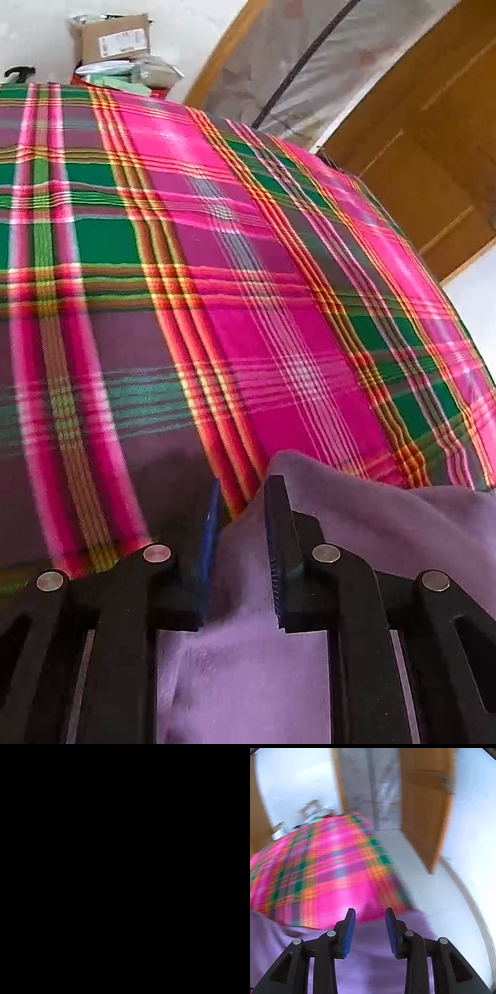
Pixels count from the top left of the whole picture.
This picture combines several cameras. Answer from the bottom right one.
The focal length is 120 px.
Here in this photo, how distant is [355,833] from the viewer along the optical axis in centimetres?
37.3

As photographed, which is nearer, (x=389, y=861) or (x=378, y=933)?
(x=378, y=933)

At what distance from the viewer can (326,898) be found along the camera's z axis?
0.672ft

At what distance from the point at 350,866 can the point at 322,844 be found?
0.162 metres

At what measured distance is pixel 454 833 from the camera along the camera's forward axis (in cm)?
90.4

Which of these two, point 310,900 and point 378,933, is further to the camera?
point 310,900

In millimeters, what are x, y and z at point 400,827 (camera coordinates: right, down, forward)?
(438, -686, 1716)

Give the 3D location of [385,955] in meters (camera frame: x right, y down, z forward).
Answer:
(0.017, 0.111, 0.124)

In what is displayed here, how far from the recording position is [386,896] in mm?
199

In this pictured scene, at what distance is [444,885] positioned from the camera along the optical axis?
0.998 metres

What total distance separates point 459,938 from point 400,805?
1.791 metres

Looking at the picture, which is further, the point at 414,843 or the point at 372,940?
the point at 414,843

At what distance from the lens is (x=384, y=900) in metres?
0.193

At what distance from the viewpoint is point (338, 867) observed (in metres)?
0.262

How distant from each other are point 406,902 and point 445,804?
2.823 ft

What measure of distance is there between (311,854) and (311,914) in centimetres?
20.4

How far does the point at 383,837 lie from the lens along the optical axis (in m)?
1.660
